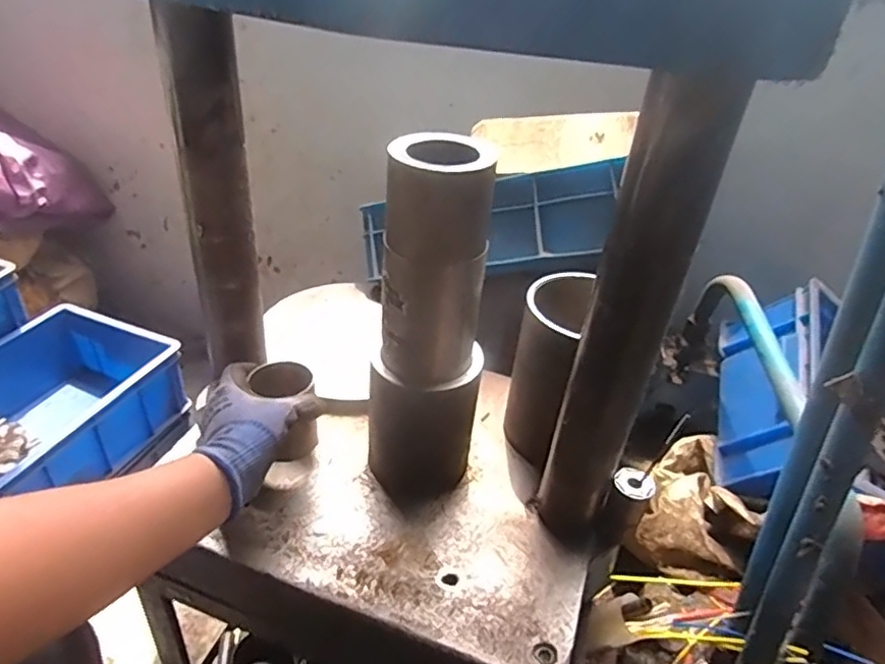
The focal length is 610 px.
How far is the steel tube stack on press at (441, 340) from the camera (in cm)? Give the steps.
Endpoints: (443, 132), (418, 500)
Physical size: about 34.8 cm
Size in pixels = sqrt((443 - 418)^2 + (500 - 132)^2) = 369 px
Depth = focal length * physical size / size in pixels = 610 * 34.8 / 369 = 57.5 cm
